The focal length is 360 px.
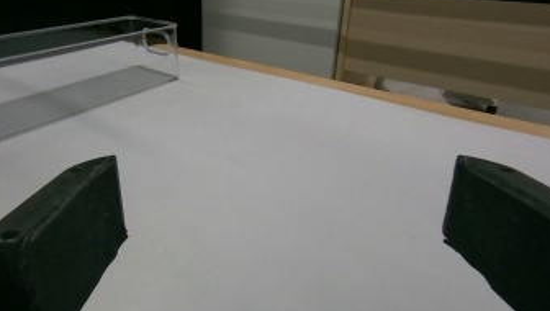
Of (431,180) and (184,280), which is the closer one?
(184,280)

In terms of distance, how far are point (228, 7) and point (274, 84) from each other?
1.392 metres

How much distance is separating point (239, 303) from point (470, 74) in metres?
1.426

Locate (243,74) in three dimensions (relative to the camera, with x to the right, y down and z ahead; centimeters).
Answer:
(-4.7, -11.9, 51.7)

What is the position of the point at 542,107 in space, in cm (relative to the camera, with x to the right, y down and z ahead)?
(92.2, -16.8, 128.2)

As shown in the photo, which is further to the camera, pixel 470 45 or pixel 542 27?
pixel 470 45

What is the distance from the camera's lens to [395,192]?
0.916 feet

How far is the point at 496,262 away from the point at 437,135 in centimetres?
31.1

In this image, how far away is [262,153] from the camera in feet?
1.058

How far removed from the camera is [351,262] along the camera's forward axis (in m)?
0.216

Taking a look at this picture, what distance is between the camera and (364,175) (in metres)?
0.297

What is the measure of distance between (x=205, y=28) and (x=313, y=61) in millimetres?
633

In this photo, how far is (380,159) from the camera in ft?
1.050

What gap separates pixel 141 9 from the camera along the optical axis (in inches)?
53.05

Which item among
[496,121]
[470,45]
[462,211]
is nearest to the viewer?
[462,211]

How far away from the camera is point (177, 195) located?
0.262 meters

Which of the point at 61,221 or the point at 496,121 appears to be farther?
the point at 496,121

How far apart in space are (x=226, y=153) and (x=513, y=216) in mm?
261

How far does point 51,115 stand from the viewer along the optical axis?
13.90 inches

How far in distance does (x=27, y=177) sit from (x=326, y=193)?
0.777ft

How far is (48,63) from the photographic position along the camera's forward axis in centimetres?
33.0

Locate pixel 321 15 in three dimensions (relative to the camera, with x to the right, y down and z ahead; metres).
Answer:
(0.193, -0.587, 1.491)

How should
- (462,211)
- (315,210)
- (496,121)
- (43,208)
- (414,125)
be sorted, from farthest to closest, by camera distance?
(496,121) > (414,125) > (315,210) > (462,211) > (43,208)
